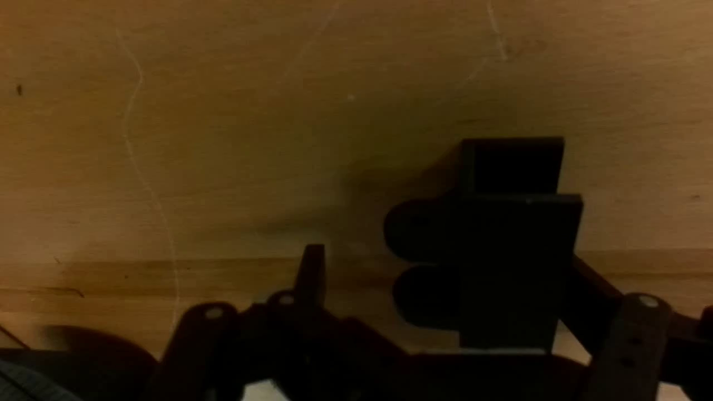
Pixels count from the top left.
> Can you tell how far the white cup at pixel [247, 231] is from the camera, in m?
Can't see any white cup.
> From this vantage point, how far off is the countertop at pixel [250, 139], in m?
0.152
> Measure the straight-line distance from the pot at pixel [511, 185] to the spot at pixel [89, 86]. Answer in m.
Not visible.
